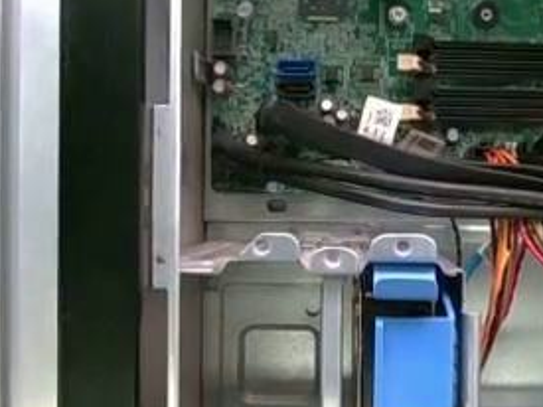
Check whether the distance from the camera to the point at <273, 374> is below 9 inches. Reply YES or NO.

NO

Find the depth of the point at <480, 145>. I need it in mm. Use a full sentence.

Looking through the camera, the point at <480, 145> is about 319 millimeters away.

